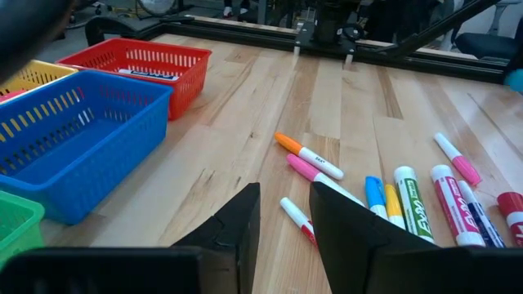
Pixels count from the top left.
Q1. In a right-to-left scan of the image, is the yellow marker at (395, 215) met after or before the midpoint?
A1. before

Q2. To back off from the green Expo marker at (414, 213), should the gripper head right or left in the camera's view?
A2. left

